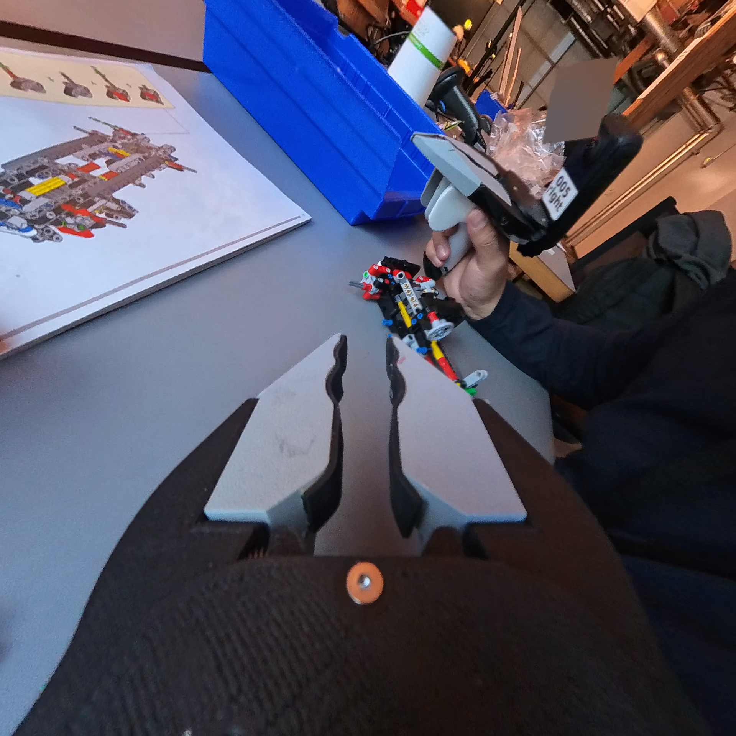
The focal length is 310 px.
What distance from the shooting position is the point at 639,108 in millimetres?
2671

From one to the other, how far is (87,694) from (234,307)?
0.20m

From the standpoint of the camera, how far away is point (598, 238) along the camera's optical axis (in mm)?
4532

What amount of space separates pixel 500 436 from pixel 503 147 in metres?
0.86

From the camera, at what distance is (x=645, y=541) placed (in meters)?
0.22

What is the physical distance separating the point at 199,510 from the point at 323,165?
373mm

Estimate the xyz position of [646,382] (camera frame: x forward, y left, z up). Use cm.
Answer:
(28.8, -26.0, -1.4)

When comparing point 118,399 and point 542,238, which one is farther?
point 542,238

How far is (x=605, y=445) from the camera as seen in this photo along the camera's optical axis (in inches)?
11.14

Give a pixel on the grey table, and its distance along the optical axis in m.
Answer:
(199, 378), 0.169 m

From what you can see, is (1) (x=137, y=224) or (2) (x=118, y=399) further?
(1) (x=137, y=224)

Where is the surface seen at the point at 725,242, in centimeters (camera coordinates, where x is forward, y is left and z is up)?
(93.1, -107.7, 37.9)

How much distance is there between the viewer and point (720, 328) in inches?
10.19

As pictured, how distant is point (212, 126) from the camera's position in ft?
1.00

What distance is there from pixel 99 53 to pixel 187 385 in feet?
1.08

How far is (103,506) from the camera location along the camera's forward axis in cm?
12.2

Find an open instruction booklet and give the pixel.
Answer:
(119, 179)

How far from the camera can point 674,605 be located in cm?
18.8

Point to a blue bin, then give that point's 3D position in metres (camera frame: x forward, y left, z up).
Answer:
(318, 107), at (0.311, 0.050, 0.262)

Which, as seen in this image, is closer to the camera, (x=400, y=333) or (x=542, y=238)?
(x=400, y=333)
